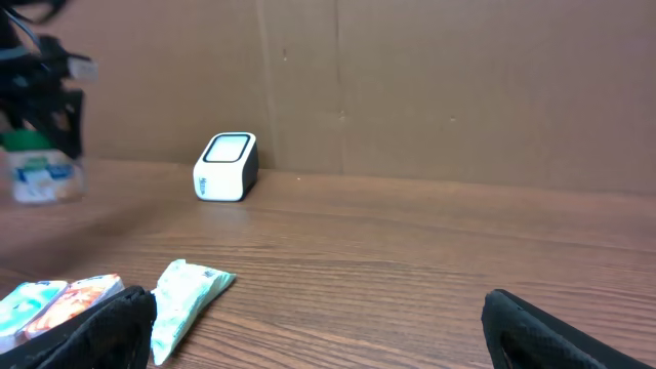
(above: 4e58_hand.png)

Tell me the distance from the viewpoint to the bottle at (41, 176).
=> 37.3 cm.
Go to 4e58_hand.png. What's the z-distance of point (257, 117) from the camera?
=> 67.0 cm.
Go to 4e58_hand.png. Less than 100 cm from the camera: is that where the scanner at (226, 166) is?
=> Yes.
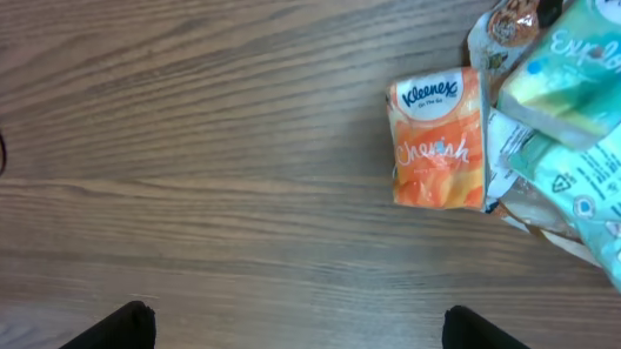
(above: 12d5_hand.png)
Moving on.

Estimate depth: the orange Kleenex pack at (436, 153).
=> 21.1 cm.
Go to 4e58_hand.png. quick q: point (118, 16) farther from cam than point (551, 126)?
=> Yes.
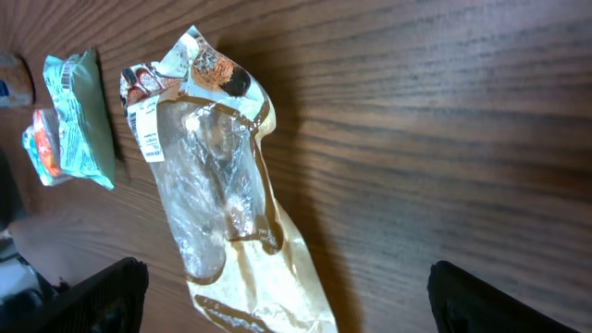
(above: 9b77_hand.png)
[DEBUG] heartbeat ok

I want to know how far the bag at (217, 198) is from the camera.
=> 17.5 cm.
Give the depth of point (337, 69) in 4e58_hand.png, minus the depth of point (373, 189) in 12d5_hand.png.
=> 30.8 cm.
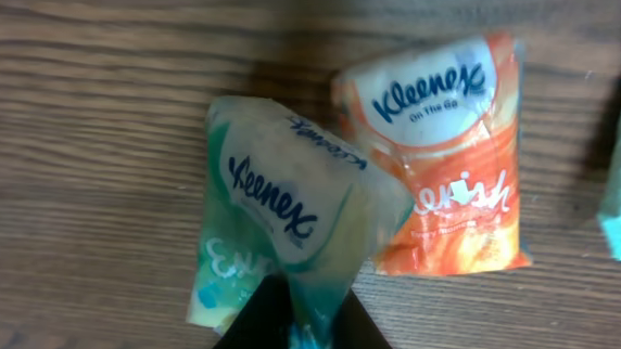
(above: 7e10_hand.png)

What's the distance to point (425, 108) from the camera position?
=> 9.6 cm.
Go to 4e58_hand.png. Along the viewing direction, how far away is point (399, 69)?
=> 55.5 cm.
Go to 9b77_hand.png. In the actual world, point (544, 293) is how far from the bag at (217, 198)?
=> 15.6 cm.
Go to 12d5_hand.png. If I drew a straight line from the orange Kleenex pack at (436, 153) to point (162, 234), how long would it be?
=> 23.9 cm.
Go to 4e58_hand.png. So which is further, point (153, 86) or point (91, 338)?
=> Point (153, 86).
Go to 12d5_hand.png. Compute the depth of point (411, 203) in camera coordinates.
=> 22.7 cm.
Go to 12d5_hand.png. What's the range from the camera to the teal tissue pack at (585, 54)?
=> 17.5 cm.
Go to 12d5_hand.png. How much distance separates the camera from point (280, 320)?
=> 32.2 cm.
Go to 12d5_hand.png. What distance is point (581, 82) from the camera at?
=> 17.4 cm.
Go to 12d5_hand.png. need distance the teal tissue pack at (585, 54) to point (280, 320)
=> 27.7 cm.
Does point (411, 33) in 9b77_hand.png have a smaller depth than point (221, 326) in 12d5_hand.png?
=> Yes.
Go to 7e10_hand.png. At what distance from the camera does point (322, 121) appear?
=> 13.1 cm.
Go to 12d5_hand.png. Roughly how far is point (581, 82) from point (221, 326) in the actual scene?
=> 31.6 cm.
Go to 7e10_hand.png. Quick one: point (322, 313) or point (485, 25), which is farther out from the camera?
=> Point (485, 25).
